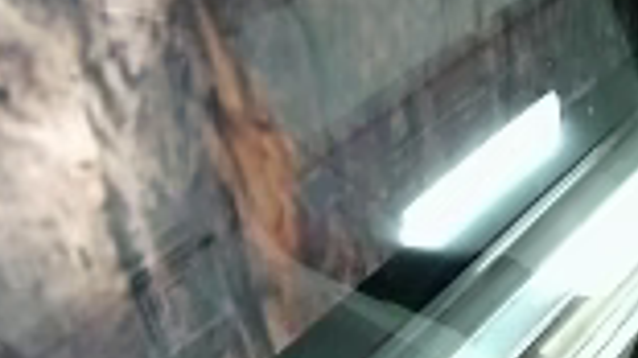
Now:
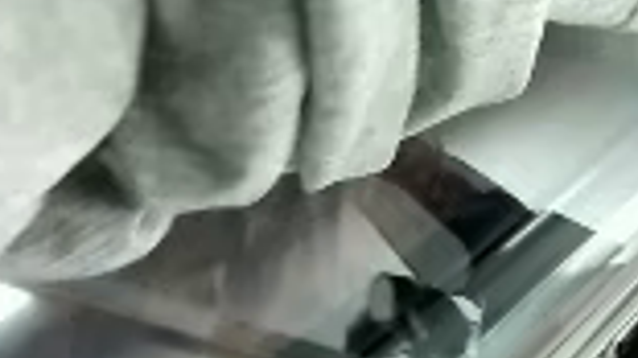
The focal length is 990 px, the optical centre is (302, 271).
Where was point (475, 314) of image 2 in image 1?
[426, 354]
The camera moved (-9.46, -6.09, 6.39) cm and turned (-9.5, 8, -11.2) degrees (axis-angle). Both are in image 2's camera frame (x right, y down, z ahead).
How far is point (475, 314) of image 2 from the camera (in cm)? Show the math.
Same point in image 1: (426, 354)
Lens distortion: small
With the camera's turn undone = (426, 354) rotated by (9.5, -8, 11.2) degrees = (285, 199)
Parallax in x = 285 − 475 = -190 px
Pixels from centre = 285 − 302 = -17 px
Depth = (focal length × move right − pixels from centre × move ahead) ÷ parallax = (990 × (-9.46) − (-17) × 6.39) ÷ (-190) = (-9365.4 − (-108.63)) ÷ (-190) = -9256.77 ÷ (-190) = 48.7 cm
